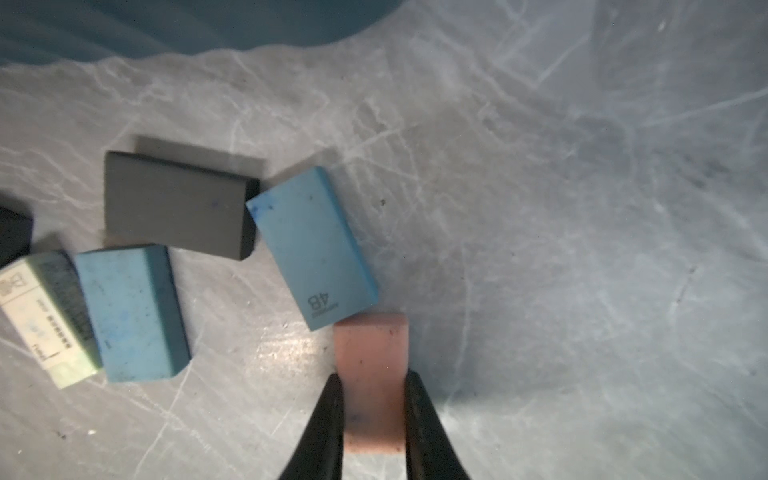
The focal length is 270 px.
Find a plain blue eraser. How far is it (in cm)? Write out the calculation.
Pixel: (297, 214)
Opposite edges: (283, 183), (348, 316)
Span in pixels = √((348 − 283)² + (316 − 183)²) = 148 px
True span ≈ 4.3 cm
Depth = focal length × true span ÷ span in pixels = 270 × 4.3 ÷ 148 = 7.8 cm
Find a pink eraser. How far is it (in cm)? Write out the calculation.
Pixel: (372, 335)
Opposite edges: (371, 314), (371, 452)
Span in pixels = 452 − 314 = 138 px
True span ≈ 4.5 cm
Depth = focal length × true span ÷ span in pixels = 270 × 4.5 ÷ 138 = 8.8 cm
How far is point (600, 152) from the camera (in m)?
0.084
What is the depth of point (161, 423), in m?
0.108
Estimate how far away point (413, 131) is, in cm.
8.6
